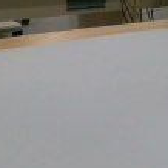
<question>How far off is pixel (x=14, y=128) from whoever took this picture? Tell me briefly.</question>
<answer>That's 264 mm.</answer>
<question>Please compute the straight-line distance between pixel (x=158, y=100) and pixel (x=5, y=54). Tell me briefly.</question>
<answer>Somewhere around 188 mm.</answer>
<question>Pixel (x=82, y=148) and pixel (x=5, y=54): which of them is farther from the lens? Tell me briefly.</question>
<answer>pixel (x=5, y=54)</answer>
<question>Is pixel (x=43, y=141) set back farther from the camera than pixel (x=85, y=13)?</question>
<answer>No</answer>
